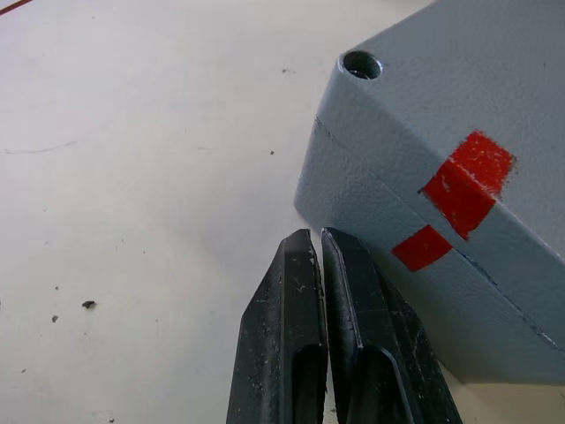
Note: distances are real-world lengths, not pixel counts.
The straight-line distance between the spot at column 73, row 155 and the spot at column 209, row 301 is 0.066 m.
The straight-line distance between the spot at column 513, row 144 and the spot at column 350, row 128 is 0.029 m.
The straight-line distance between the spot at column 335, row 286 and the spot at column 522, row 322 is 0.035 m.
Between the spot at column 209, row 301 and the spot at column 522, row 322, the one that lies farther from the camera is the spot at column 209, row 301.
